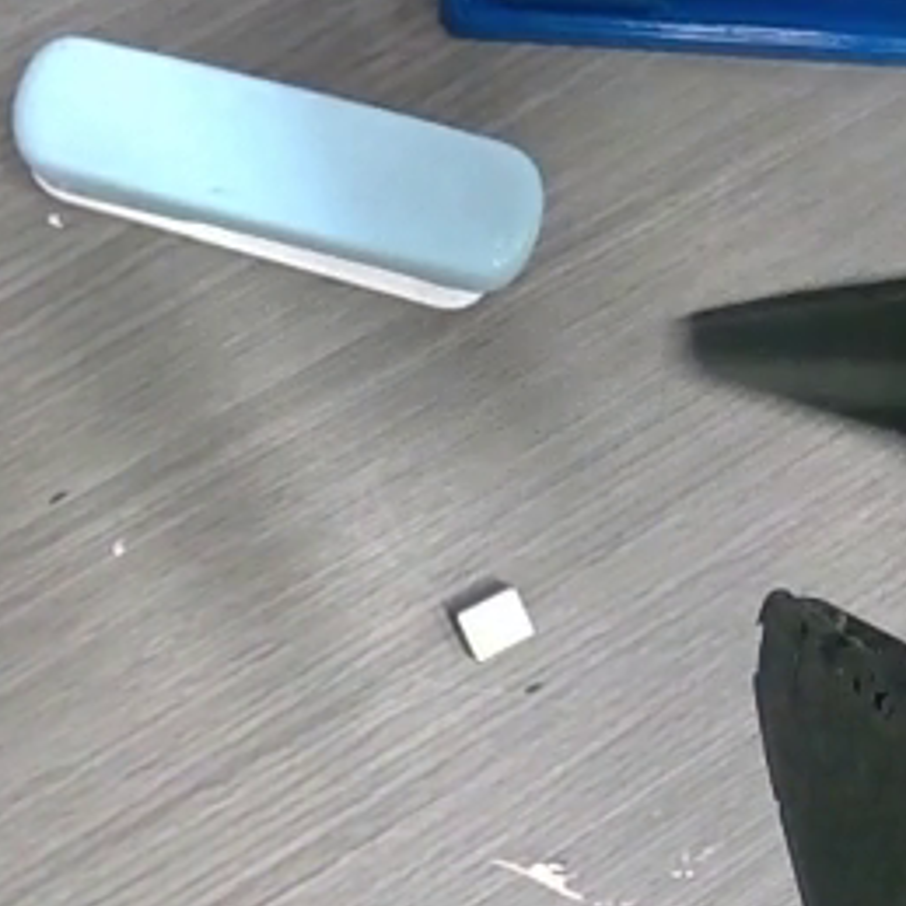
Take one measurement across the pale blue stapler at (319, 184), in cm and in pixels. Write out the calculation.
Actual span ≈ 10.4 cm
Edge pixels: (11, 104), (536, 241)
Span in the image = √((536 - 11)² + (241 - 104)²) = 543 px
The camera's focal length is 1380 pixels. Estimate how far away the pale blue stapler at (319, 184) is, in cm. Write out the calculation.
Depth = focal length × actual span / span in the image = 1380 × 10.4 / 543 = 26.4 cm
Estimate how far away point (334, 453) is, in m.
0.312
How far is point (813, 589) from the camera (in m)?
0.335
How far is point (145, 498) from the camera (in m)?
0.304
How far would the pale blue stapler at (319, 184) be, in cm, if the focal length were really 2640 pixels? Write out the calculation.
Depth = focal length × actual span / span in the image = 2640 × 10.4 / 543 = 50.6 cm
